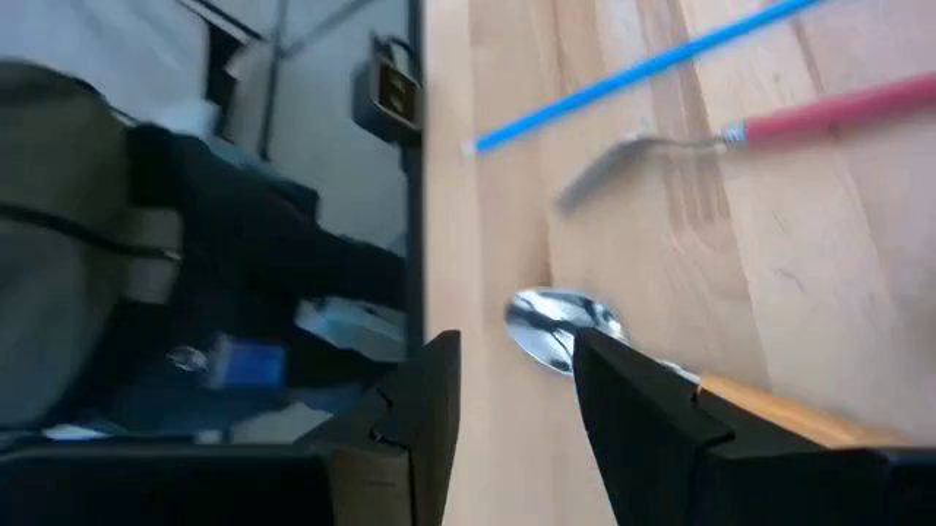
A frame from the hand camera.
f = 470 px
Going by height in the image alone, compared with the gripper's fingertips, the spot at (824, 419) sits lower.
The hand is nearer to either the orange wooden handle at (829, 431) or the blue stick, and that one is the orange wooden handle.
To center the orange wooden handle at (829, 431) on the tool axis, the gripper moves 128 mm to the right and 68 mm down.
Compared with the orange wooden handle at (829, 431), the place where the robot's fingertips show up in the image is higher.
